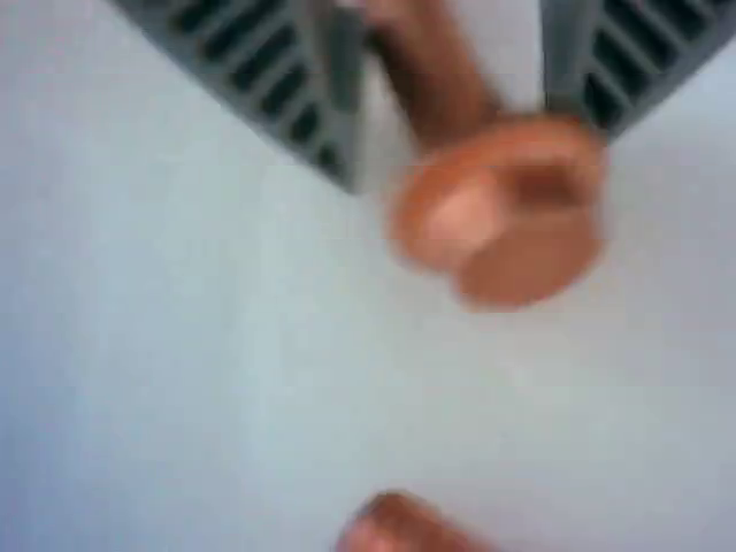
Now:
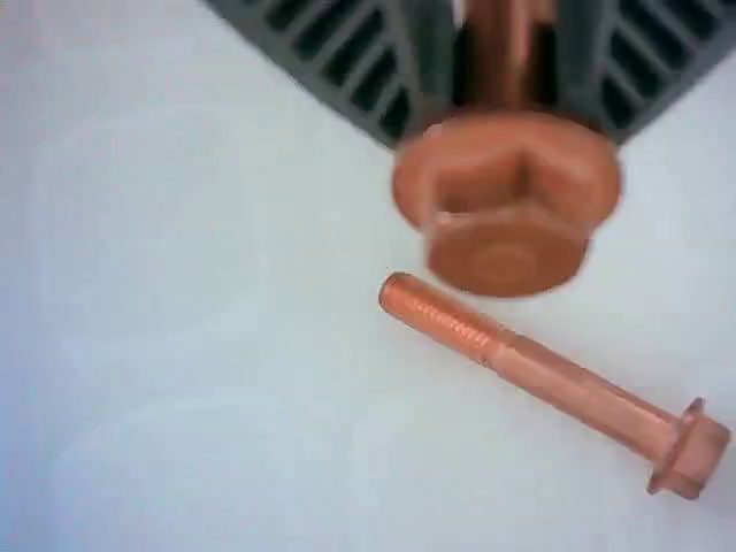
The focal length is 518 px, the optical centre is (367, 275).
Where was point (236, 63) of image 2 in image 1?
out of view
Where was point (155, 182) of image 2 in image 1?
out of view
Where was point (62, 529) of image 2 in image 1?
out of view
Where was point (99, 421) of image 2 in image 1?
out of view
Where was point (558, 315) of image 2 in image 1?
[710, 246]
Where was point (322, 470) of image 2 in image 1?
[254, 452]
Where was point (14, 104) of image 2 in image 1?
out of view
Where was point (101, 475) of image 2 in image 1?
out of view
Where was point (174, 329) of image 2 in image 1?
out of view
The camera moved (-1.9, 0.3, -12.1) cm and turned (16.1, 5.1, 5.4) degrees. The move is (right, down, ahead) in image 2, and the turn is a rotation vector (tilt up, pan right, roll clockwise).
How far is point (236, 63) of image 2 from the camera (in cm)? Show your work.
Match in image 1: out of view, so can't triangulate
Estimated depth ≈ 22.5 cm
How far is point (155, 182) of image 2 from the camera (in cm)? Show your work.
Match in image 1: out of view, so can't triangulate
Estimated depth ≈ 22.8 cm
